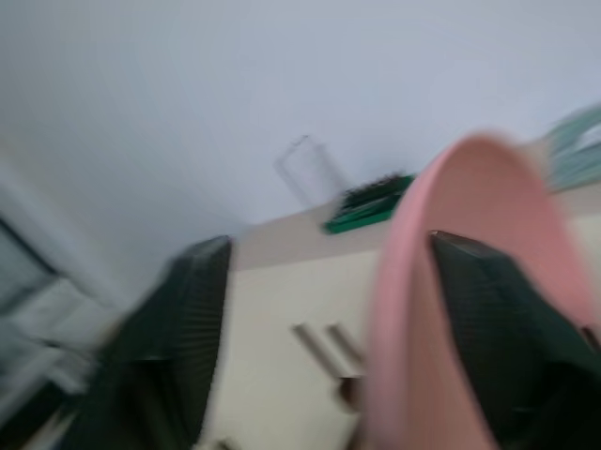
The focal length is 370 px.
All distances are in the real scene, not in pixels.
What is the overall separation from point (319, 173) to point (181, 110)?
0.349m

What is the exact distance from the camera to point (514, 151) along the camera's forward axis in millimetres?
158

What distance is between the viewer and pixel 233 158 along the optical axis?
33.05 inches

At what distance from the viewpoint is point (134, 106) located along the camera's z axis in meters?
0.876

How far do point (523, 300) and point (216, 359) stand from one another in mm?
64

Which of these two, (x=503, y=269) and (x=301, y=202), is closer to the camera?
(x=503, y=269)

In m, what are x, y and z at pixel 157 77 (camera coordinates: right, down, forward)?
(-0.304, -0.325, 0.809)

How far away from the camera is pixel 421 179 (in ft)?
0.384

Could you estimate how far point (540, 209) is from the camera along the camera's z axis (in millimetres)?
170

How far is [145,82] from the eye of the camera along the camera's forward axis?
0.828 m

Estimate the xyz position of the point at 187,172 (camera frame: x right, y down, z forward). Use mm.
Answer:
(-272, -131, 932)

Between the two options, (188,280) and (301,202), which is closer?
(188,280)

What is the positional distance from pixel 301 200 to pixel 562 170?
19.85 inches

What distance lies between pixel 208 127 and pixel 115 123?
0.293m

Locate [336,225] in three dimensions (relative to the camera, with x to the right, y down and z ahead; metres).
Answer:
(0.071, 0.001, 0.645)

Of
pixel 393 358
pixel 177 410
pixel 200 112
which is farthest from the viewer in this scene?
pixel 200 112

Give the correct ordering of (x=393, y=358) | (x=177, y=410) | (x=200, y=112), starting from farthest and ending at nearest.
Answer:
(x=200, y=112), (x=393, y=358), (x=177, y=410)

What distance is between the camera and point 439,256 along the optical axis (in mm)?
93

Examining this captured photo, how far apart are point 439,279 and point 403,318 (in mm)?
13

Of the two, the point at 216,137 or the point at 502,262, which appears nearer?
the point at 502,262

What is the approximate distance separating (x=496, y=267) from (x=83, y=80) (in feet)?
3.470

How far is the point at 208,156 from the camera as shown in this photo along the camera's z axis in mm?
866

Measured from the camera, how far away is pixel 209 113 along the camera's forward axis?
798mm
